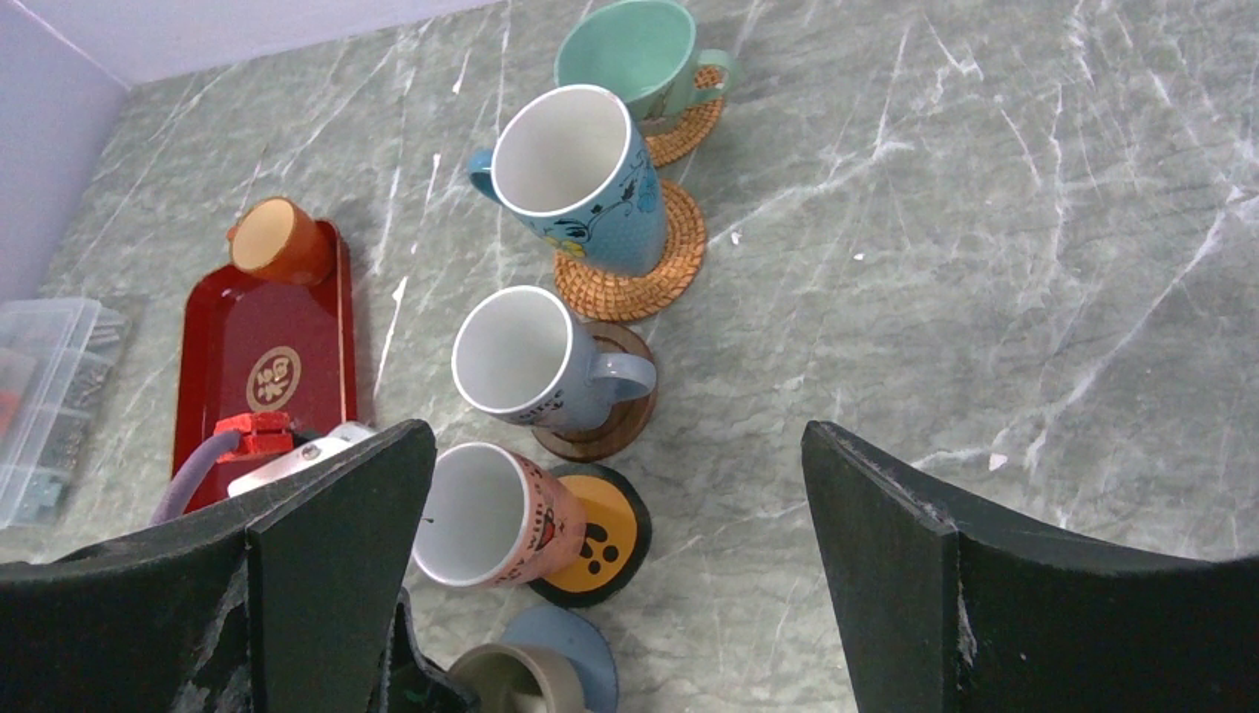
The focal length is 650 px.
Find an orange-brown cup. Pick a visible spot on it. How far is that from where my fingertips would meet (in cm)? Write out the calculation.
Where the fingertips would meet: at (616, 434), depth ≈ 14.9 cm
Orange-brown cup: at (275, 238), depth ≈ 48.1 cm
Ahead = object depth − fingertip depth = 48.1 − 14.9 = 33.2 cm
Right of the fingertips ≈ -26.9 cm
Down from the fingertips ≈ -10.5 cm
Distance = √(ahead² + right² + down²) = √(33.2² + (-26.9)² + (-10.5)²) = 44.0 cm
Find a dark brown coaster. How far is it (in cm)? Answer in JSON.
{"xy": [612, 430], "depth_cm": 38.6}
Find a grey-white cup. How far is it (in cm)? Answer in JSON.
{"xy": [520, 357], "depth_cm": 35.6}
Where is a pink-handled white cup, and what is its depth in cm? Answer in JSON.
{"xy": [478, 523], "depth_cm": 33.7}
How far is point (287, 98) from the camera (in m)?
0.644
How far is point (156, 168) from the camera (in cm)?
68.6
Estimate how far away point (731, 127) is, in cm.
44.1
